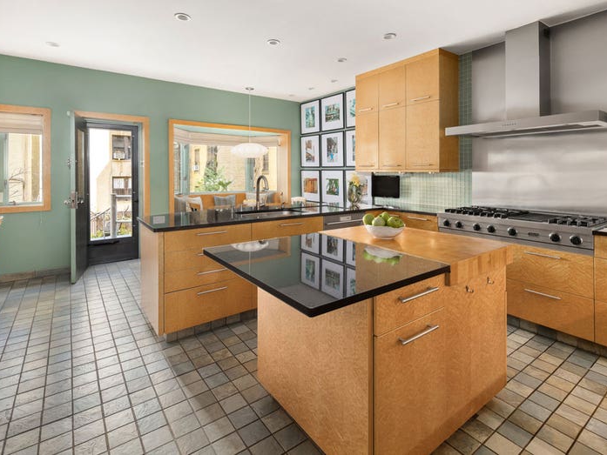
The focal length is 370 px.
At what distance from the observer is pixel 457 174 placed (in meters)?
4.10

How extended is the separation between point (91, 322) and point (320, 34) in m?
3.38

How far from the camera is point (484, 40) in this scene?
3559 millimetres

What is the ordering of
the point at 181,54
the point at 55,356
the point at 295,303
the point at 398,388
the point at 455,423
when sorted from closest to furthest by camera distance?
the point at 295,303 < the point at 398,388 < the point at 455,423 < the point at 55,356 < the point at 181,54

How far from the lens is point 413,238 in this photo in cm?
219

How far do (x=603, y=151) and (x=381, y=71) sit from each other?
2.43 m

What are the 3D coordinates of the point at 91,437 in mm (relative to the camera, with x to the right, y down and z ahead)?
(-1034, 1029, 1819)

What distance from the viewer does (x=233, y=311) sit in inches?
124

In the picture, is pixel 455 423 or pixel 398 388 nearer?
pixel 398 388

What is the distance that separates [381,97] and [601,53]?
2091 millimetres

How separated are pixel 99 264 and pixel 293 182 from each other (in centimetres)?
338

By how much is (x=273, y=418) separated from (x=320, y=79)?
14.5 ft

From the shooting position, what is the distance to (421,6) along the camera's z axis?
2.90m

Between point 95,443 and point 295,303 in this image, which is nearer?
point 295,303

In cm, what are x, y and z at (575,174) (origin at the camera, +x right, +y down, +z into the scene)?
(235, -46, 309)

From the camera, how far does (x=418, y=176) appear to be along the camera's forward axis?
456 cm

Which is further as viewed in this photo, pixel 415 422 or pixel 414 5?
pixel 414 5

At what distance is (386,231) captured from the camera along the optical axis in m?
2.15

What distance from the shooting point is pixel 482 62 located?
3.78 metres

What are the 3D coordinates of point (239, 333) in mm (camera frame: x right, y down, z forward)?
(-523, 870, 3004)

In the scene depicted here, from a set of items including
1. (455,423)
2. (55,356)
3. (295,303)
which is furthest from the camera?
(55,356)

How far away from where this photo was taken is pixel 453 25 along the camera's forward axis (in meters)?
3.24

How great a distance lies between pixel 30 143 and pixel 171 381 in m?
3.97
